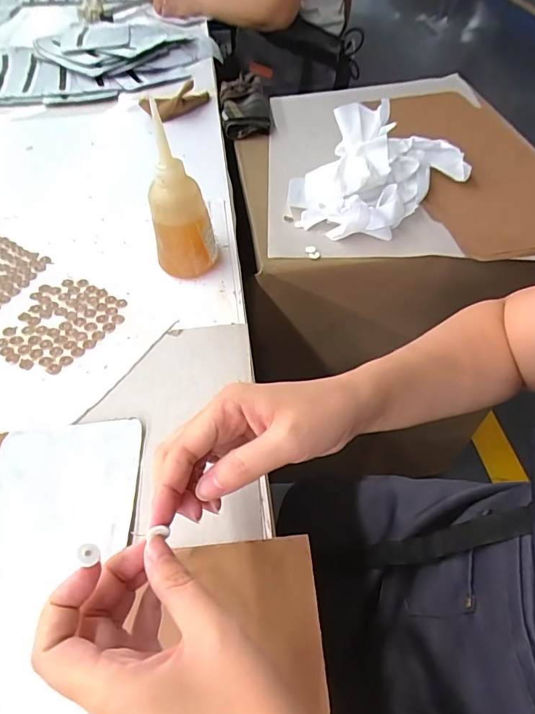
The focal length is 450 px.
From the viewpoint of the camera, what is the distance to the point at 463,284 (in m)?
0.576

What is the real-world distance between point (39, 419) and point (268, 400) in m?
0.229

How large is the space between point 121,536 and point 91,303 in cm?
24.8

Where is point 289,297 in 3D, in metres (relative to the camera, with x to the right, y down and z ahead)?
(0.027, -0.074, 0.571)

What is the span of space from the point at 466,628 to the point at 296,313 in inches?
14.97

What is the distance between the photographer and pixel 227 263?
0.499 metres

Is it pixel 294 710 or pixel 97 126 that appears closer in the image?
pixel 294 710

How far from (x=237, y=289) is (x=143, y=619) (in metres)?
0.319

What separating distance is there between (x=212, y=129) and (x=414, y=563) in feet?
2.224

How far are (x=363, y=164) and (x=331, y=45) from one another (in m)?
0.717

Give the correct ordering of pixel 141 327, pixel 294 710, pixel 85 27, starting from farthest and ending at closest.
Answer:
pixel 85 27 > pixel 141 327 > pixel 294 710

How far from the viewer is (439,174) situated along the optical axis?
24.14 inches

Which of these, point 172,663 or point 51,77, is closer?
point 172,663

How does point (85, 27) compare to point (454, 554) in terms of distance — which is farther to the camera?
point (85, 27)

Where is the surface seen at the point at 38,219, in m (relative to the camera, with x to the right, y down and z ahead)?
(-0.286, -0.171, 0.564)

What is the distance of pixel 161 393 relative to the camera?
40.1cm

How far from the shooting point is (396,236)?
1.820ft

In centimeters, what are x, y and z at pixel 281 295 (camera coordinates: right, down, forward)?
(1.8, -7.7, 56.6)

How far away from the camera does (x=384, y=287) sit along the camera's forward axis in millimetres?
581

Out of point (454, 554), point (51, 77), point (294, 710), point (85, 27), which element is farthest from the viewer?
point (85, 27)

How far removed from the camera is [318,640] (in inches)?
11.10

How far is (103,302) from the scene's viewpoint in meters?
0.470

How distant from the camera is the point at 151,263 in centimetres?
50.4
